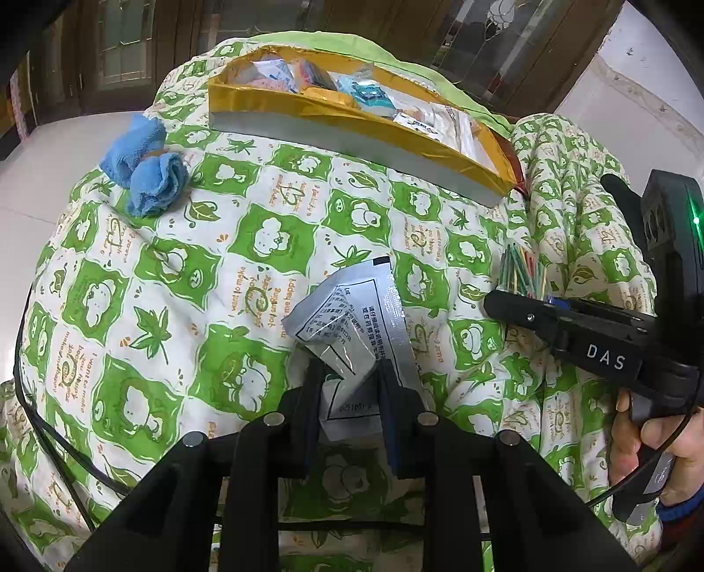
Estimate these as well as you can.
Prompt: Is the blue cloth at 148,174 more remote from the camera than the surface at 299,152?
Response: no

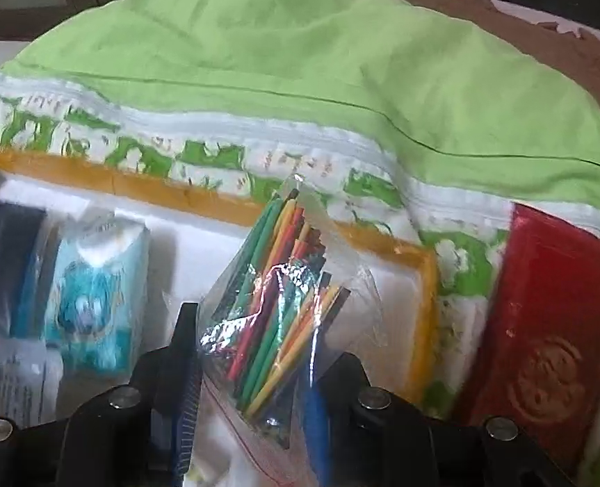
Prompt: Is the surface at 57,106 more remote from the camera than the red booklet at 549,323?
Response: yes

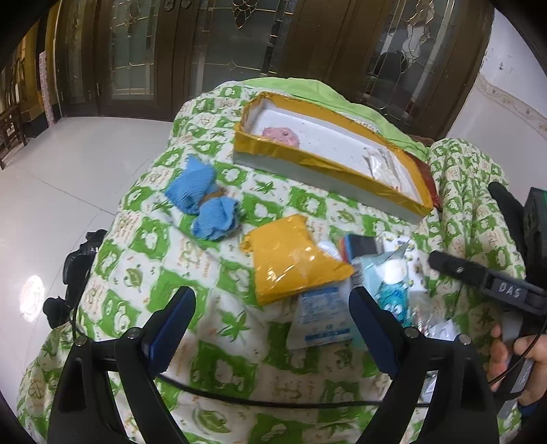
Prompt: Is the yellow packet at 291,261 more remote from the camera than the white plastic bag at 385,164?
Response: no

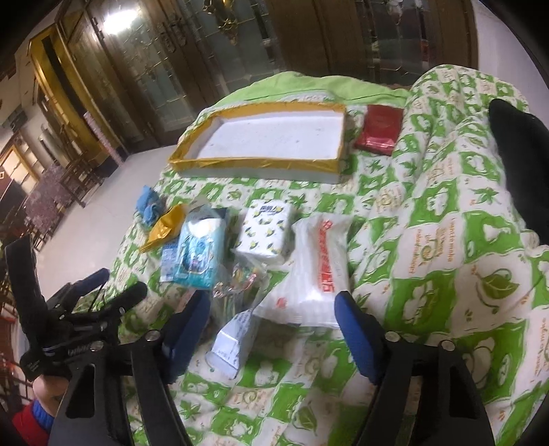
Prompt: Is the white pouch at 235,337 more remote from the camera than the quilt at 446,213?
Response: yes

